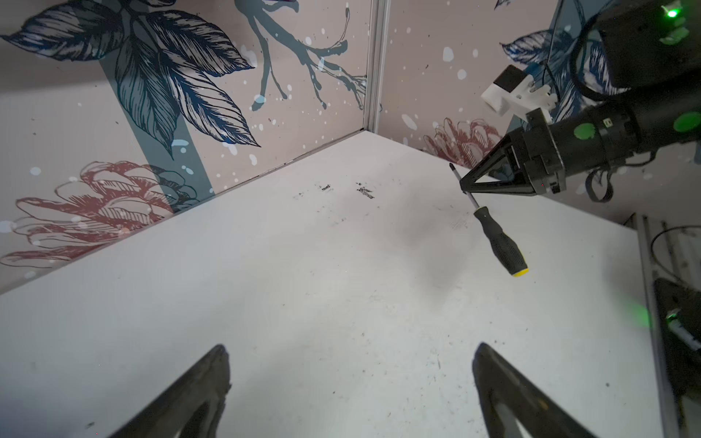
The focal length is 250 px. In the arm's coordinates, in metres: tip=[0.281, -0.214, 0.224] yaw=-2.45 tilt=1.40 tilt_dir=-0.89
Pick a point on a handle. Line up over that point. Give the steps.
Handle: pixel (505, 248)
Spot straight below the gripper: below the picture
Offset right in the picture ≈ 0.184 m
Offset up in the picture ≈ 0.154 m
Picture right, in the arm's axes = (cos(yaw), sin(yaw)) = (cos(-2.45), sin(-2.45)) = (-0.770, -0.638)
Picture up, in the arm's axes = (-sin(yaw), cos(yaw)) = (0.638, -0.770)
Move = offset right * picture right + offset up * picture up = 0.184 * (-0.770, -0.638) + 0.154 * (0.638, -0.770) = (-0.043, -0.236) m
New position = tip + move = (0.281, -0.214) + (-0.043, -0.236) = (0.238, -0.450) m
Distance to move = sqrt((-0.043)^2 + (-0.236)^2) = 0.240 m
Lined up before the move (within 0.02 m)? 0.240 >= 0.02, so no
